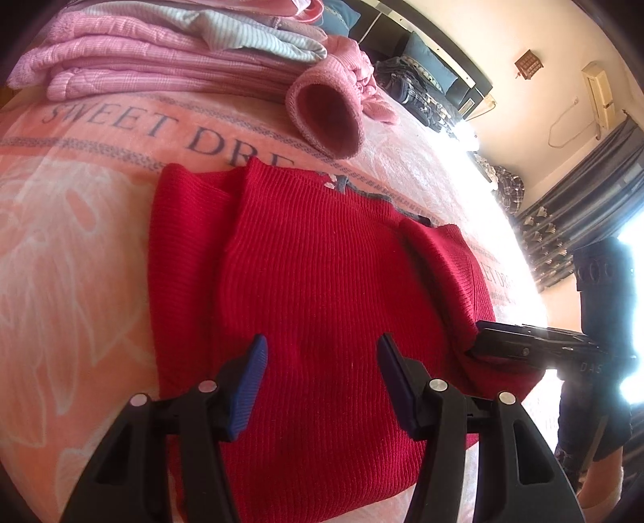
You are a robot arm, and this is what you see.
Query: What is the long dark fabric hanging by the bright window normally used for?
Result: It is a curtain, used to block light and give privacy at a window.
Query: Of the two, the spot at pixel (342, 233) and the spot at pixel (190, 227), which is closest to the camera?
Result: The spot at pixel (190, 227)
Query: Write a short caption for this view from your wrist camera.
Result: Folding clothes on a bed
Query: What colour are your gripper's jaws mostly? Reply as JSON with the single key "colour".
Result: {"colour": "black"}
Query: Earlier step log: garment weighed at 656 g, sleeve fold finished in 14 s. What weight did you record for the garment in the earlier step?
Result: The garment was recorded as weighing 656 g.
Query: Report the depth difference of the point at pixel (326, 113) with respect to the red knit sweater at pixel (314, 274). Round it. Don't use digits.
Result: Three inches
